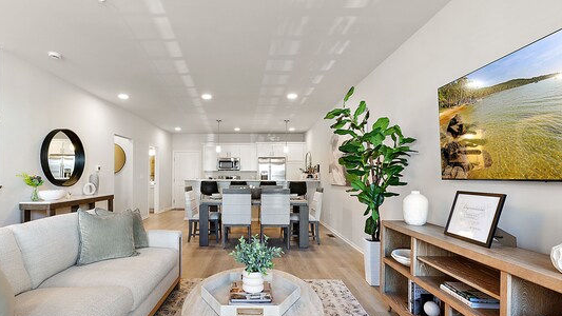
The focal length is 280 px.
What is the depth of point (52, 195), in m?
3.714
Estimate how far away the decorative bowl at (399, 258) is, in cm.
236.1
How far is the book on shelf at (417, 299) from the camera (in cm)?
211.1
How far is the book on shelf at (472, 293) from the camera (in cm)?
161.8
